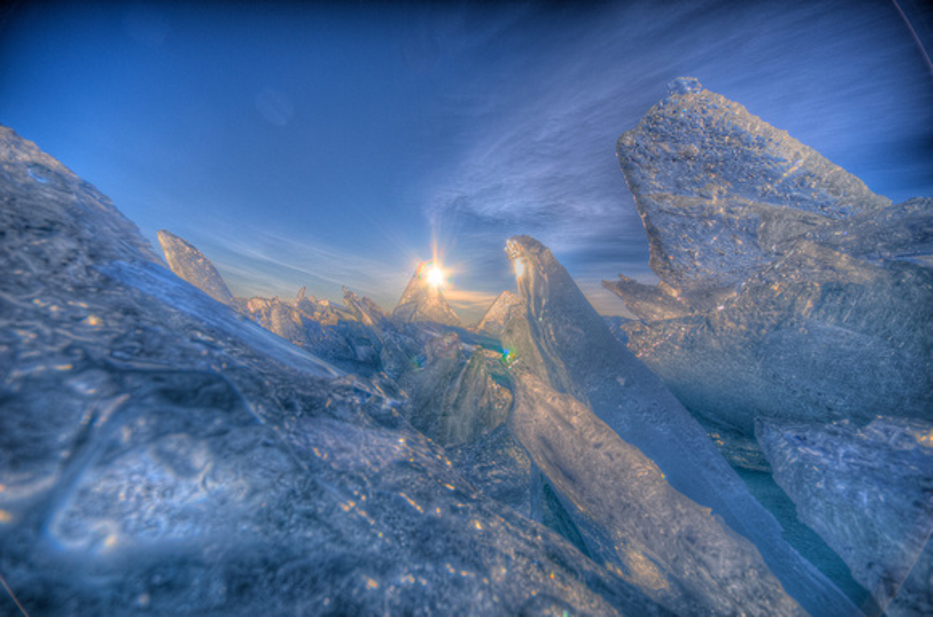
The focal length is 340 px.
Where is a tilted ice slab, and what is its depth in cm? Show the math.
Position in the image: (727, 187)
Endpoints: (621, 161), (888, 203)
Apparent size = sqrt((888 - 621)^2 + (203 - 161)^2) = 270 px
Physical size: about 45.0 cm
Distance from the camera = focal length * physical size / apparent size = 340 * 45.0 / 270 = 56.7 cm
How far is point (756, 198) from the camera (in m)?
0.56
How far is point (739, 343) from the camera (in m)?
0.51
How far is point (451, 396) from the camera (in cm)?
66.3
